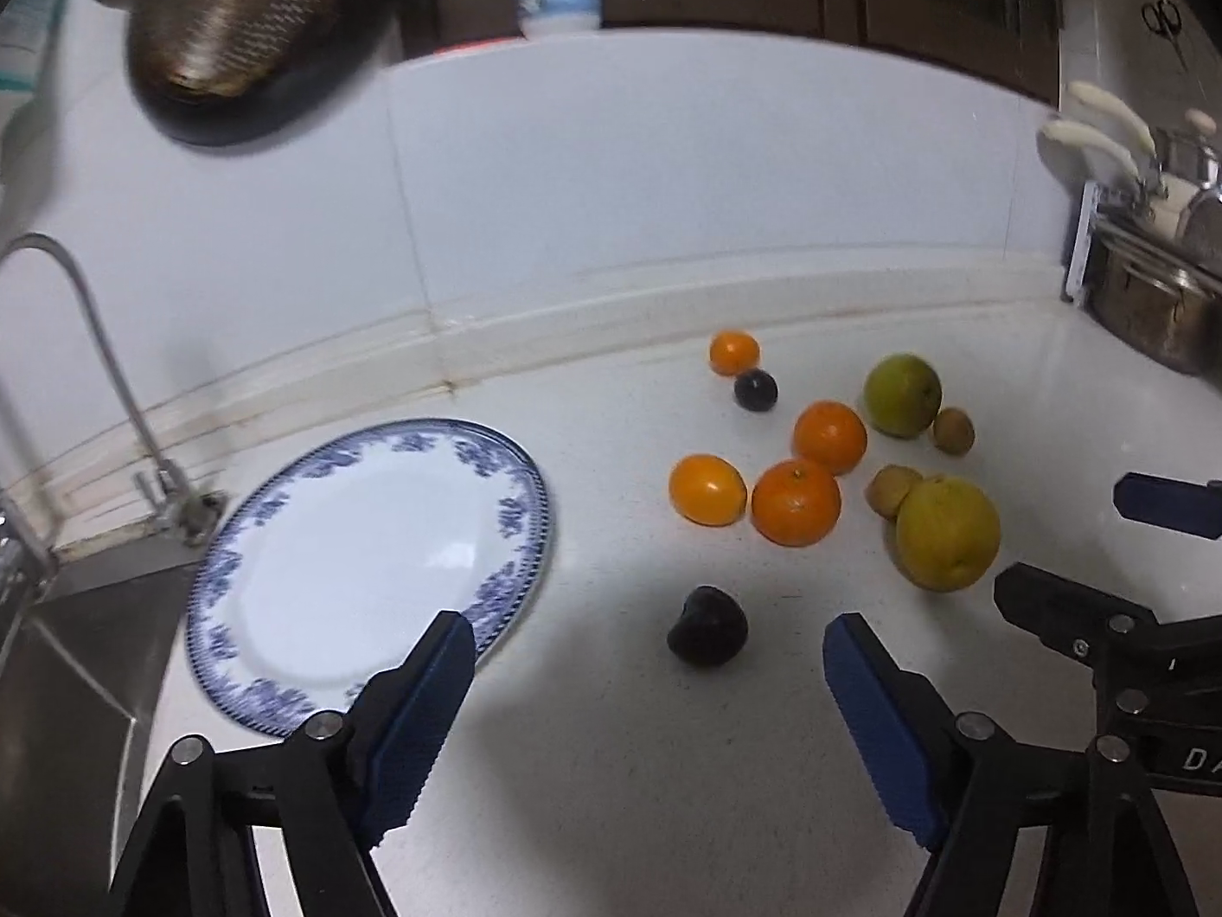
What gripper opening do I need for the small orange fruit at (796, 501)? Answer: 4 centimetres
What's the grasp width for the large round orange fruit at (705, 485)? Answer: 4 centimetres
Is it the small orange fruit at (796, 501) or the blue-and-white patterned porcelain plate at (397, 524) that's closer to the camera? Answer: the small orange fruit
